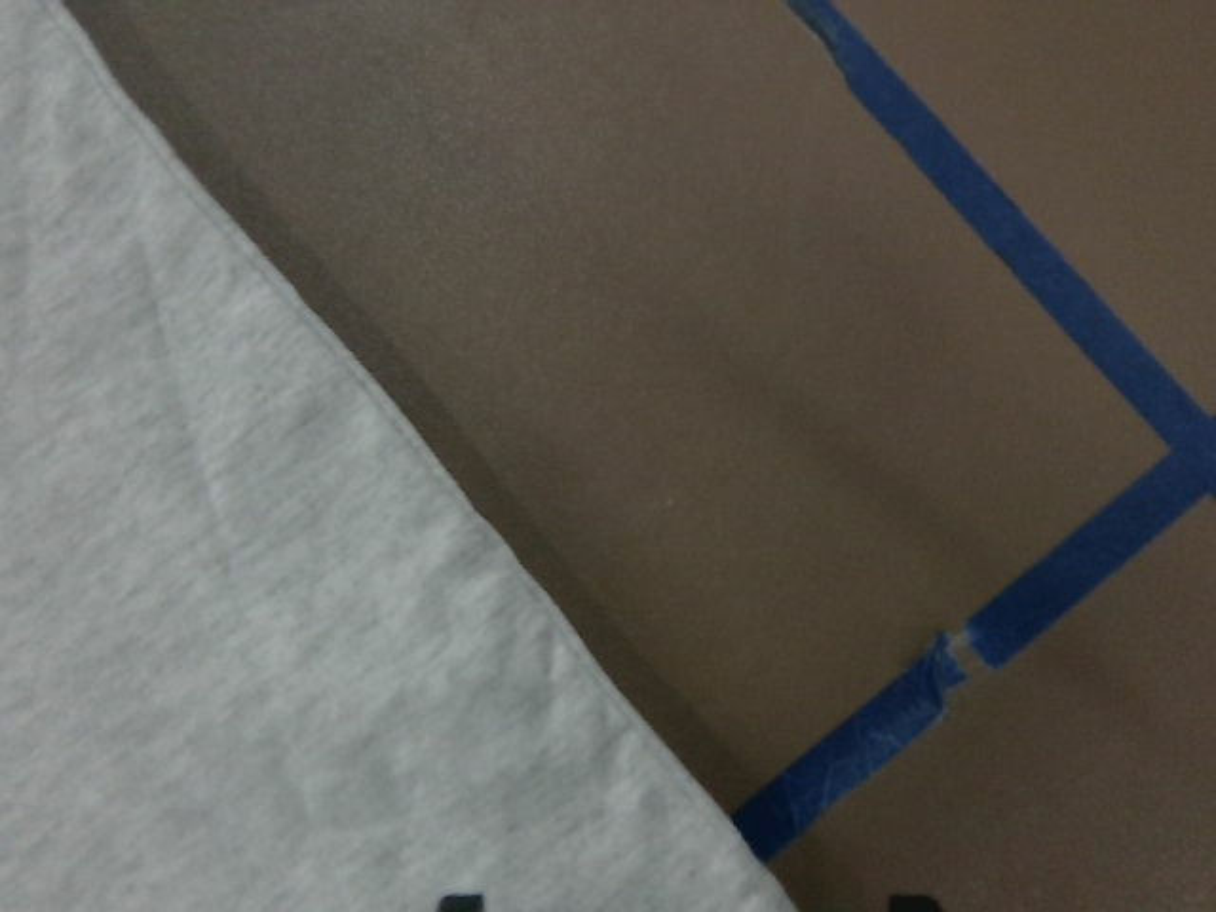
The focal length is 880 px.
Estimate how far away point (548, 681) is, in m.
0.160
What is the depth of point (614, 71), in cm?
18.5
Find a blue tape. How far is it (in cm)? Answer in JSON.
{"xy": [905, 711], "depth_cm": 16.0}
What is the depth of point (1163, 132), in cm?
18.0
